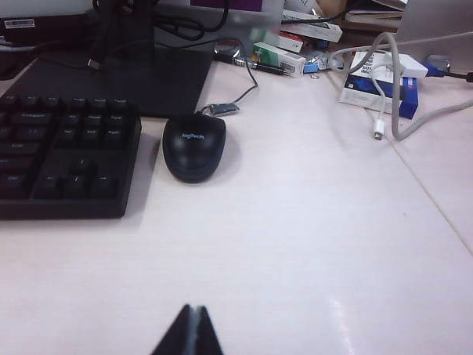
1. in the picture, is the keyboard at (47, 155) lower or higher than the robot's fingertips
higher
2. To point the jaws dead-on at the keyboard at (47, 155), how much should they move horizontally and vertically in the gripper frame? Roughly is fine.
6 in left; 2 in down
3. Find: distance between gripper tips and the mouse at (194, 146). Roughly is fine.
9 in
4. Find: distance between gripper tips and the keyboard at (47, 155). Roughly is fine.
10 in
